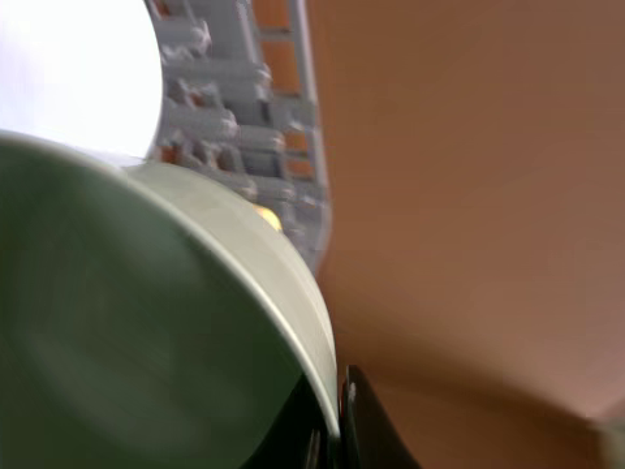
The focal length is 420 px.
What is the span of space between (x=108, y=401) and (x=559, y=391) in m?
1.079

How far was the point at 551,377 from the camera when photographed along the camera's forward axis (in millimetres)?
905

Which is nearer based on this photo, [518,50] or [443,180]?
[518,50]

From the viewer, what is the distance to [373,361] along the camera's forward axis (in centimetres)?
116.0

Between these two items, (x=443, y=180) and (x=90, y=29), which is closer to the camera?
(x=90, y=29)

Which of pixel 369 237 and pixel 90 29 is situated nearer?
pixel 90 29

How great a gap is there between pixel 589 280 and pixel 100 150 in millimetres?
731

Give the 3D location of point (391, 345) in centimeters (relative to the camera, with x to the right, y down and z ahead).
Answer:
(20.0, 28.1, 105.7)

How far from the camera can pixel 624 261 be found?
23.66 inches

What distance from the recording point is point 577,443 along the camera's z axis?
3.429 feet

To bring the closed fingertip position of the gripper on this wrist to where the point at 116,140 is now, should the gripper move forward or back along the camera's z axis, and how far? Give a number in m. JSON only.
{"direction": "forward", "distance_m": 0.066}

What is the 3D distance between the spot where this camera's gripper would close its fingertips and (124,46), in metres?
0.139

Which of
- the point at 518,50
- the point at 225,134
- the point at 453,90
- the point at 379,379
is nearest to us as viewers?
the point at 225,134

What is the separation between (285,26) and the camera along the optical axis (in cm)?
30.0

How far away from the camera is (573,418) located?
1.016m

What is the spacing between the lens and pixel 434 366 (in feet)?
3.482

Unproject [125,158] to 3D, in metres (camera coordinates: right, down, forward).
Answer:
(-0.071, -0.029, 0.166)

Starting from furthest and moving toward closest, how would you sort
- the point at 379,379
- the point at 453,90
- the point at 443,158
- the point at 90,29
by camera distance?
the point at 379,379 > the point at 443,158 > the point at 453,90 > the point at 90,29

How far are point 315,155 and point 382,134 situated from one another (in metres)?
0.238

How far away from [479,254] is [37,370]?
0.683 meters

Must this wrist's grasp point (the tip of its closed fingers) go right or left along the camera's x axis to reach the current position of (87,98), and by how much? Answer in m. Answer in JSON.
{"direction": "left", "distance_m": 0.080}

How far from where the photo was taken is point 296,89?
339 mm

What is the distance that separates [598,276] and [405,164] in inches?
14.12

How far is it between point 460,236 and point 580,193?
192mm

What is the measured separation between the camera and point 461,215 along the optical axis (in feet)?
2.139

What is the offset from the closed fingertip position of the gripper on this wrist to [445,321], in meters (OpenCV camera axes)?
(0.281, 0.151, 0.792)

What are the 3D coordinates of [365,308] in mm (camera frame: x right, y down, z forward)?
(122, 168, 964)
